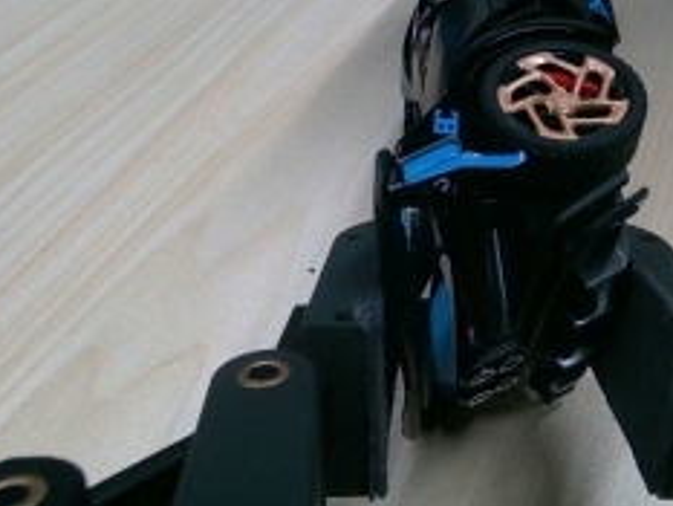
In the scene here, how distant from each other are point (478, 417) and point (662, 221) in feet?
0.217

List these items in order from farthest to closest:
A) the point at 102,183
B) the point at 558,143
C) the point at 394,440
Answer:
the point at 102,183 → the point at 394,440 → the point at 558,143

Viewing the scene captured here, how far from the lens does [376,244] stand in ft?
0.287

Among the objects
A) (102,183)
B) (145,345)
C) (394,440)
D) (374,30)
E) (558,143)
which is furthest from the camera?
(374,30)

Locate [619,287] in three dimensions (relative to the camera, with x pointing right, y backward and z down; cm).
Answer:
(3.7, -7.8, 0.5)

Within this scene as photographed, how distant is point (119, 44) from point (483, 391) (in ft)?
0.606

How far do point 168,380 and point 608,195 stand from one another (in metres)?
0.102

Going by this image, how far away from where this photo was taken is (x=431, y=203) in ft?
0.252

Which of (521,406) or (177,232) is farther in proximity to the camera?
(177,232)

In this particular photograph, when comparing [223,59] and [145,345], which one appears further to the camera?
[223,59]

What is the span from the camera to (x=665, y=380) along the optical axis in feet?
0.223

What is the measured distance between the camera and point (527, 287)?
7.6cm

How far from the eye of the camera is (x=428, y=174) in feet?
0.243

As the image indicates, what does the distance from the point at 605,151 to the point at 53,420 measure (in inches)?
4.78

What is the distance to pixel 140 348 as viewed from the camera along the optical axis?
0.473 ft

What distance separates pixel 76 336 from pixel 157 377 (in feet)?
0.076

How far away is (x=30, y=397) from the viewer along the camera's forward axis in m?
0.142

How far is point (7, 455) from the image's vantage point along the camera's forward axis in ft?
0.442

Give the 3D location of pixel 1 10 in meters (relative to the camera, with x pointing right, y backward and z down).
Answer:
(-0.119, -0.245, -0.088)

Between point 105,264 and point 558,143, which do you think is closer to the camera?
point 558,143

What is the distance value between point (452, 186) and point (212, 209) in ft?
0.336

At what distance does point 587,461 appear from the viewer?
111mm

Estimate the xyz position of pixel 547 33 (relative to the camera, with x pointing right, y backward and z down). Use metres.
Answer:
(0.026, -0.073, -0.027)
